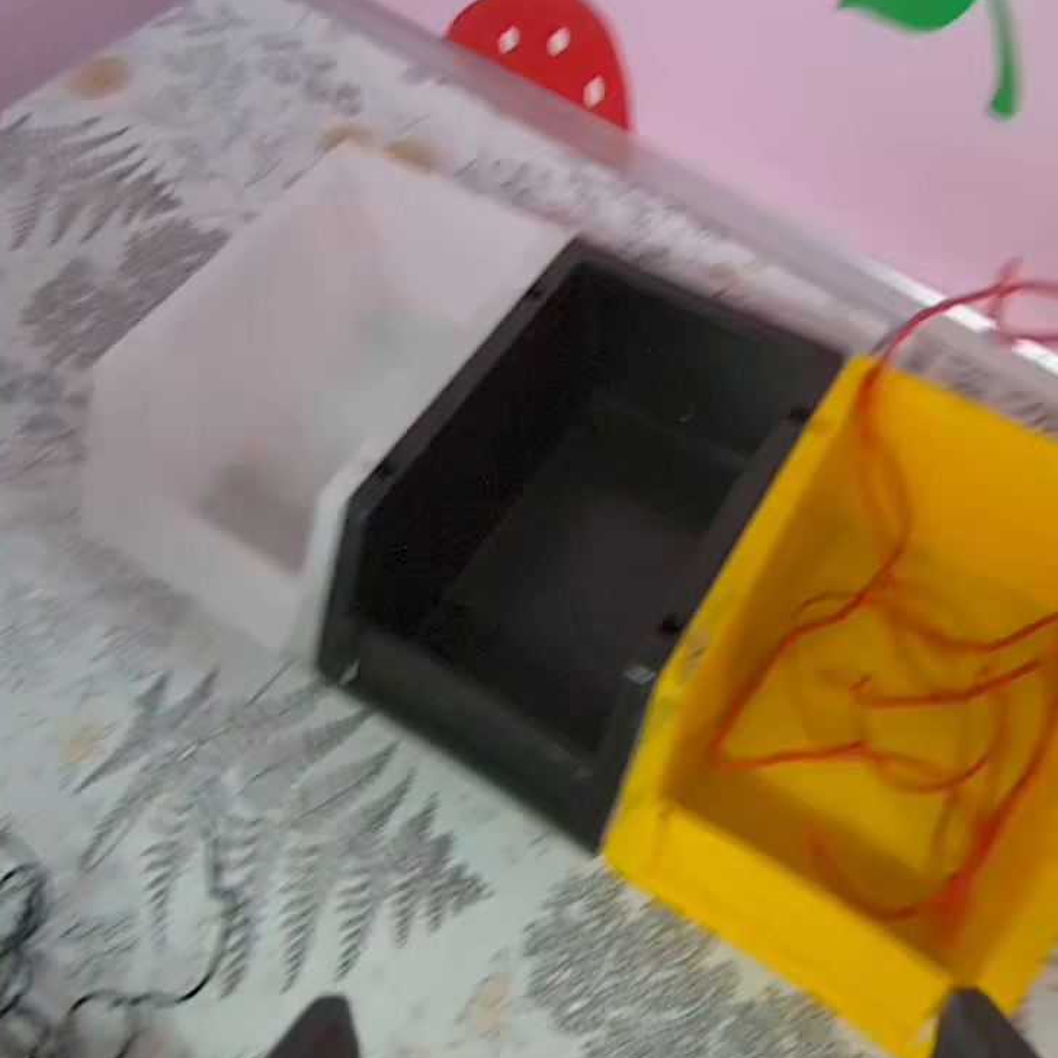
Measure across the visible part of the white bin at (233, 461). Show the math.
True size ≈ 18.8 cm
Edges: (156, 577), (419, 167)
Size in pixels = √((419 - 156)² + (577 - 167)²) = 487 px
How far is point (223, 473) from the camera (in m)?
0.43
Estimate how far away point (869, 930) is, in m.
0.28
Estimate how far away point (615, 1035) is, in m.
0.31
